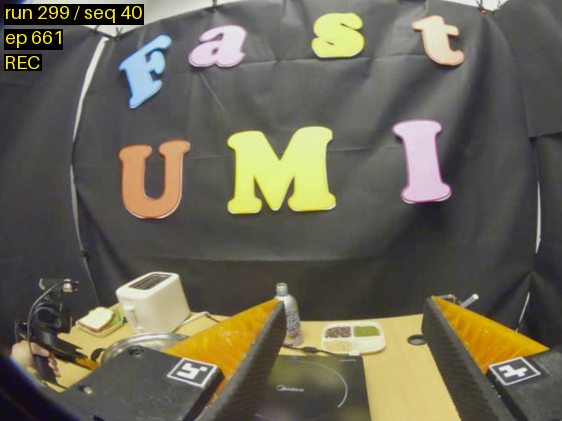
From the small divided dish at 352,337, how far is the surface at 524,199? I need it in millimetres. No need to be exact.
757 millimeters
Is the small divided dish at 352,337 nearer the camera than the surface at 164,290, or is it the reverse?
The small divided dish at 352,337
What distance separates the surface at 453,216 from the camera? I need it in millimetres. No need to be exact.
743 millimeters
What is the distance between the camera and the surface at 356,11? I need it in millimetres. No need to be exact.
803 millimeters
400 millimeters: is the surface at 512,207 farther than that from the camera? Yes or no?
Yes
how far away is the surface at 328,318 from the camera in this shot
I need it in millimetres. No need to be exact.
864 millimeters
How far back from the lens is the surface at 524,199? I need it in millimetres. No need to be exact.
645 millimeters
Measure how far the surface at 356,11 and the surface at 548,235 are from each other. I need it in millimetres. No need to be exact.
1229 millimeters
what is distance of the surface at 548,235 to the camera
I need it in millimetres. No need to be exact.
572 millimeters
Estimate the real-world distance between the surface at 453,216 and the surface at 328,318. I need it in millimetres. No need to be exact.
573 millimeters
